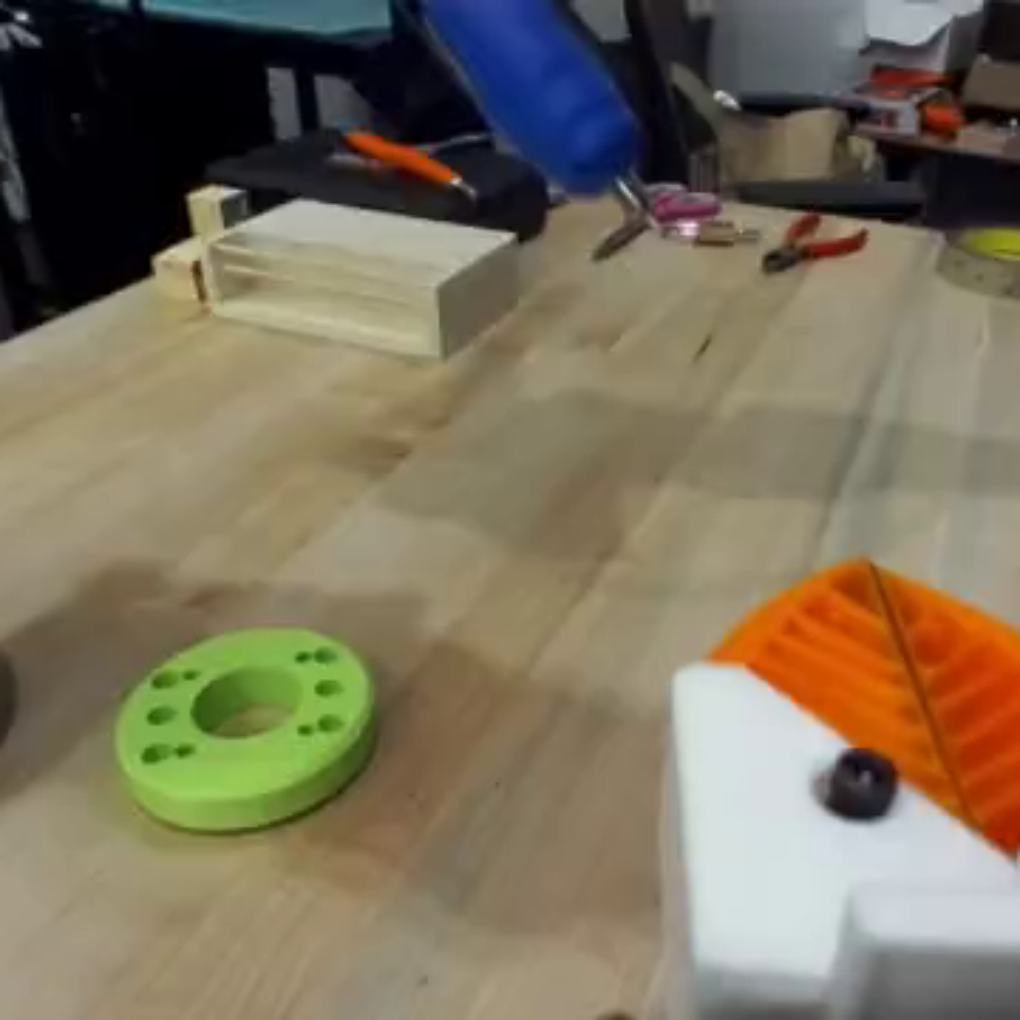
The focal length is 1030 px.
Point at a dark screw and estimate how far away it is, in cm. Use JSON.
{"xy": [862, 777], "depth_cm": 11.0}
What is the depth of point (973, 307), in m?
0.768
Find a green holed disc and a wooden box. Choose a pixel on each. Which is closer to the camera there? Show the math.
Green holed disc: at (245, 723), depth: about 38.5 cm
Wooden box: at (383, 281), depth: about 67.0 cm
Compare the depths: 38.5 < 67.0
Closer to the camera: green holed disc
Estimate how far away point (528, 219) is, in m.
0.855
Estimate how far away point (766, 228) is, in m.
0.905
